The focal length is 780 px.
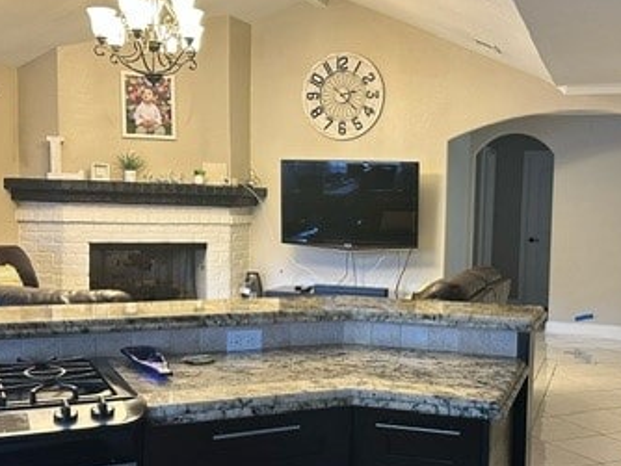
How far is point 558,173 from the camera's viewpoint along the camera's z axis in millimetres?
8292

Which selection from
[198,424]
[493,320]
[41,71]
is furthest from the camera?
[41,71]

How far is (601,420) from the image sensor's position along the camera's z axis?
195 inches

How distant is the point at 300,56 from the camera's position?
7841mm

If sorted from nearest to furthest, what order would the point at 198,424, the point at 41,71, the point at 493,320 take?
the point at 198,424 < the point at 493,320 < the point at 41,71

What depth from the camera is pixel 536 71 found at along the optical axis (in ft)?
21.1

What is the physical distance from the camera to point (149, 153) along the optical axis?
761cm

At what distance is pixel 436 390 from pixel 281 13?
6.50m

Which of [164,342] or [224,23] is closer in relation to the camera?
[164,342]

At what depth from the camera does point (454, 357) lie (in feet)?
7.88

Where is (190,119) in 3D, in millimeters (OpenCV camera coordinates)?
(-1142, -1089, 7682)

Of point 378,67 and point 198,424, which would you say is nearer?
point 198,424

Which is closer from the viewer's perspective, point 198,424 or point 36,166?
point 198,424

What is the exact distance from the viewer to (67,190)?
278 inches

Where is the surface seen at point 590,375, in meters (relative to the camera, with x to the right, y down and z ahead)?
(2.33, 1.19, 6.26)

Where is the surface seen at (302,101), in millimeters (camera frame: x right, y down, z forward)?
(-71, -1313, 7850)

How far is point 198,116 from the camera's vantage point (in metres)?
7.67

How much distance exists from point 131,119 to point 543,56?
13.1 feet

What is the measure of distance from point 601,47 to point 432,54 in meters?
2.57

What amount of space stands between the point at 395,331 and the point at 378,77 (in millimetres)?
5289

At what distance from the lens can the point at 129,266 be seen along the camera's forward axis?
302 inches

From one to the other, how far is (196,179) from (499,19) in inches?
146

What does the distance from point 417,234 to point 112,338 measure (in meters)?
5.09
